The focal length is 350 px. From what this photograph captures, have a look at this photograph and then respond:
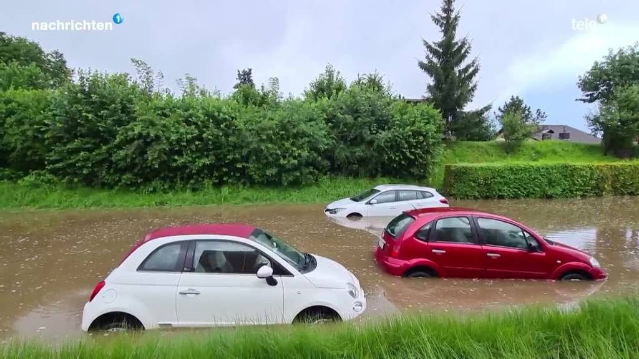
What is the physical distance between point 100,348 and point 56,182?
1614cm

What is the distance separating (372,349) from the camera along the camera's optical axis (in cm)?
261

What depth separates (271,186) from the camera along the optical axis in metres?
16.9

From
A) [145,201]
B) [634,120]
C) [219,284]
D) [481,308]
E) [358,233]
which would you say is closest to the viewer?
[219,284]

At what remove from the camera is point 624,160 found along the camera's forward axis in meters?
26.1

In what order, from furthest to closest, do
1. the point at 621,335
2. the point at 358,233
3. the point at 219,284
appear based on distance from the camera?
the point at 358,233
the point at 219,284
the point at 621,335

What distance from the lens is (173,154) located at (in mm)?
15805

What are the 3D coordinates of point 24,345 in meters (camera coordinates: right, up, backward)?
(-2.37, -1.33, -2.80)

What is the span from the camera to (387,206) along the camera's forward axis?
12250mm

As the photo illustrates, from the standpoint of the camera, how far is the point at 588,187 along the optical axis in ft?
59.7

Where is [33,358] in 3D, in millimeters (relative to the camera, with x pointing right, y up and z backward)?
(-2076, -1297, -2535)

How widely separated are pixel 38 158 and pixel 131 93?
5104 millimetres

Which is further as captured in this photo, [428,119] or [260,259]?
[428,119]

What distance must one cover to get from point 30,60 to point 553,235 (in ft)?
138

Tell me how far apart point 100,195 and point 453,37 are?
27668mm

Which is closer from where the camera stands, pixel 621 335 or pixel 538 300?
pixel 621 335

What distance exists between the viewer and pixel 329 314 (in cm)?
463

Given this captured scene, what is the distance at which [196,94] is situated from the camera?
17938 mm

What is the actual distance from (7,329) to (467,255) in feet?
24.2

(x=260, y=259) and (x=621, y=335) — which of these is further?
(x=260, y=259)

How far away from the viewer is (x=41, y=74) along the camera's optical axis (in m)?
22.3

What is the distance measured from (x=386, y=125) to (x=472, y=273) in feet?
41.5

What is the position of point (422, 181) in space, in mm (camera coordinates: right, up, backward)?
(5609, -85, -19094)
